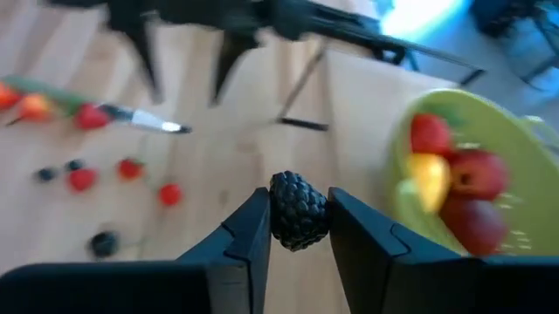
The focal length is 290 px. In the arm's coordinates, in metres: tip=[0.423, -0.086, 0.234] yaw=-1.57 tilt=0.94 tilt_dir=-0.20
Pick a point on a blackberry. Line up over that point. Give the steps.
Blackberry: at (299, 209)
Going straight down, the gripper lands at: (305, 204)
Offset right in the image ~ -0.006 m
Offset up in the image ~ -0.006 m
Image right, in the arm's axes = (cos(yaw), sin(yaw)) = (cos(-1.57), sin(-1.57)) = (0.001, -1.000)
Image up, in the arm's axes = (-sin(yaw), cos(yaw)) = (1.000, 0.001)
Move = offset right * image right + offset up * image up = -0.006 * (0.001, -1.000) + (-0.006) * (1.000, 0.001) = (-0.006, 0.006) m
Goal = tip + move = (0.423, -0.086) + (-0.006, 0.006) = (0.417, -0.080) m
Length of the move = sqrt((-0.006)**2 + 0.006**2) = 0.008 m
Already lined up (within 0.02 m)? 0.008 < 0.02, so yes
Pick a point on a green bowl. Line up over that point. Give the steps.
Green bowl: at (511, 148)
Going straight down, the gripper lands at: (305, 204)
Offset right in the image ~ 0.203 m
Offset up in the image ~ 0.089 m
Image right, in the arm's axes = (cos(yaw), sin(yaw)) = (cos(-1.57), sin(-1.57)) = (0.001, -1.000)
Image up, in the arm's axes = (-sin(yaw), cos(yaw)) = (1.000, 0.001)
Move = offset right * image right + offset up * image up = 0.203 * (0.001, -1.000) + 0.089 * (1.000, 0.001) = (0.089, -0.203) m
Goal = tip + move = (0.423, -0.086) + (0.089, -0.203) = (0.512, -0.289) m
Length of the move = sqrt(0.089**2 + (-0.203)**2) = 0.222 m
Already lined up (within 0.02 m)? 0.222 >= 0.02, so no
